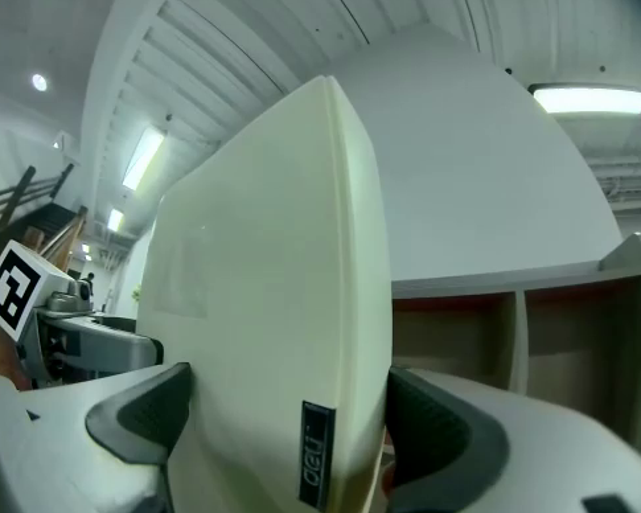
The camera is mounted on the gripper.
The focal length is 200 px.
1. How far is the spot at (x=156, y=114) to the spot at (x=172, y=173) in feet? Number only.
2.7
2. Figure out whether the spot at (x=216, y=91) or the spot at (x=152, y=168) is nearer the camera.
spot at (x=216, y=91)
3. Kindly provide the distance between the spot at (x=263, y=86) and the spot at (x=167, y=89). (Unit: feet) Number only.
2.9
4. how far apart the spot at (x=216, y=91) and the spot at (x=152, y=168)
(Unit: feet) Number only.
4.6
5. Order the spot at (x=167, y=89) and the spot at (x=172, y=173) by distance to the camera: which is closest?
spot at (x=167, y=89)
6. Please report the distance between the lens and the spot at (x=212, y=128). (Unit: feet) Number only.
5.1
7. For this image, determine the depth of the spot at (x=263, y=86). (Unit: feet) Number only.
4.2
